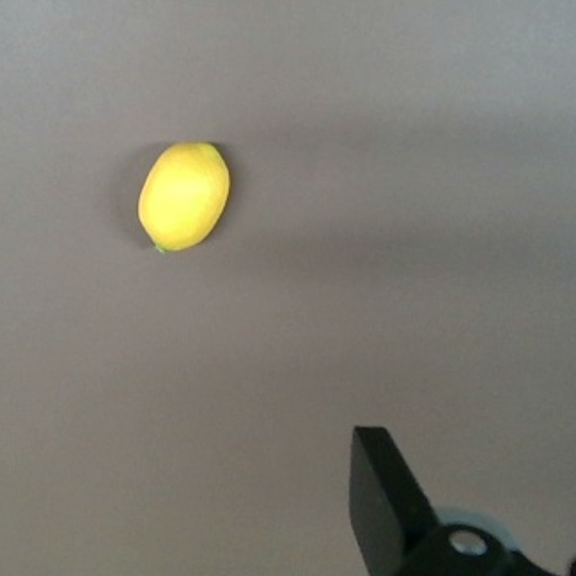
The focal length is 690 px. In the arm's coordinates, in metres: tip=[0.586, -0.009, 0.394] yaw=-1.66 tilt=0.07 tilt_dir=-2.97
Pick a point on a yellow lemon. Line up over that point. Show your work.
Yellow lemon: at (183, 197)
Going straight down, the gripper lands at: (170, 213)
Gap right in the image ~ 0.009 m
Gap up in the image ~ 0.012 m
Image right, in the arm's axes = (cos(yaw), sin(yaw)) = (cos(-1.66), sin(-1.66)) = (-0.089, -0.996)
Image up, in the arm's axes = (-sin(yaw), cos(yaw)) = (0.996, -0.089)
Move = gap right * image right + gap up * image up = 0.009 * (-0.089, -0.996) + 0.012 * (0.996, -0.089) = (0.011, -0.010) m
New position = tip + move = (0.586, -0.009) + (0.011, -0.010) = (0.597, -0.019) m
Distance to move = sqrt(0.011**2 + (-0.010)**2) = 0.015 m
Lined up already (within 0.02 m)? 0.015 < 0.02, so yes
